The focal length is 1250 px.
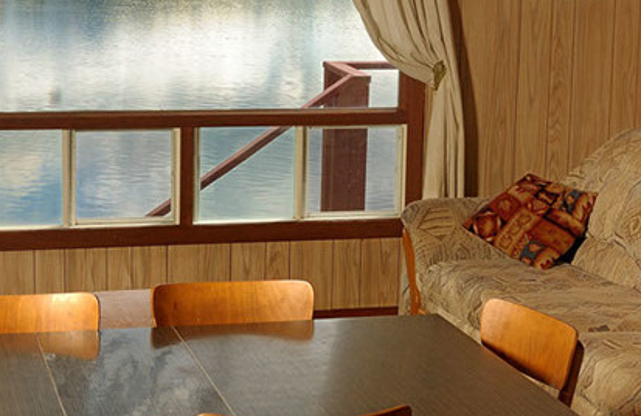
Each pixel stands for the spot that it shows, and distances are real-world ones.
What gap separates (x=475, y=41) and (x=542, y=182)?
0.92m

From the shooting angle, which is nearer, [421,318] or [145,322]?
[421,318]

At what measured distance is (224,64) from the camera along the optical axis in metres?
5.57

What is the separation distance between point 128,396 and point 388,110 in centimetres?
340

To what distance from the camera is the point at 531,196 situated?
513 cm

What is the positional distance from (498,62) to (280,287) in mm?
2882

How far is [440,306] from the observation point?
4882 mm

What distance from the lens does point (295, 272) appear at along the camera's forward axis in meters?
5.67

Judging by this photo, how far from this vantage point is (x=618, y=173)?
4.95 metres

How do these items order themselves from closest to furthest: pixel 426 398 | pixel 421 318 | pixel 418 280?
pixel 426 398 < pixel 421 318 < pixel 418 280

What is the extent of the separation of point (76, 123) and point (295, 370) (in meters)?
2.83

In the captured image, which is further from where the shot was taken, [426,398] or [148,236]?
[148,236]

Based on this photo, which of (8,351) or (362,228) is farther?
(362,228)

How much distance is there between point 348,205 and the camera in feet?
18.9

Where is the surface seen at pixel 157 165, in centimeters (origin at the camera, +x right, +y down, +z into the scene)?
(-72, -19, 550)

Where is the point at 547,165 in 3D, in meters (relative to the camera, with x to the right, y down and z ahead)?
(1.06, -0.20, 6.02)

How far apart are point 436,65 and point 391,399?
3264 mm

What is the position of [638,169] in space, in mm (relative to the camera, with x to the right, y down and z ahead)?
(1192, -146, 4836)

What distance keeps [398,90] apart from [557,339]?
3.02 metres

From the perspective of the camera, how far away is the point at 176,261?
5536 millimetres

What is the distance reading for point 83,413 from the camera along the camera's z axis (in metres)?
2.45

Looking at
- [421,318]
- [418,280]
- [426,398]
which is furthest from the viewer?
[418,280]

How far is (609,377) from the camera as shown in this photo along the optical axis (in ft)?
12.1
